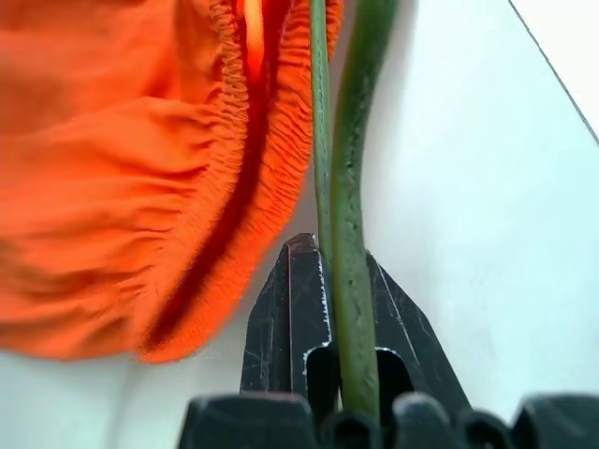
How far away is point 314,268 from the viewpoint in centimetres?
7.2

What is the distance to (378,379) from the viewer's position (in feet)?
0.20

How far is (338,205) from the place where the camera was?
6.4 centimetres

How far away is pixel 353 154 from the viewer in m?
0.06

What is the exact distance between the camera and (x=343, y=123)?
0.200ft

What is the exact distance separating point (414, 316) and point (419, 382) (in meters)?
0.01

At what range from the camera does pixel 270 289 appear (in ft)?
0.24

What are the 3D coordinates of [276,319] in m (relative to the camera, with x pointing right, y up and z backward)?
(-0.003, -0.017, -0.065)

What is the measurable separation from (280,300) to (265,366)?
0.042 feet

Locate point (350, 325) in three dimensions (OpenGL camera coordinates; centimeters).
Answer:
(0.9, -1.7, -6.1)

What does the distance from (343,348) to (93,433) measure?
17.0 centimetres

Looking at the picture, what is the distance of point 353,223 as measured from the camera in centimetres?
6.5

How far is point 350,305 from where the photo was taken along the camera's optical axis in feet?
0.20
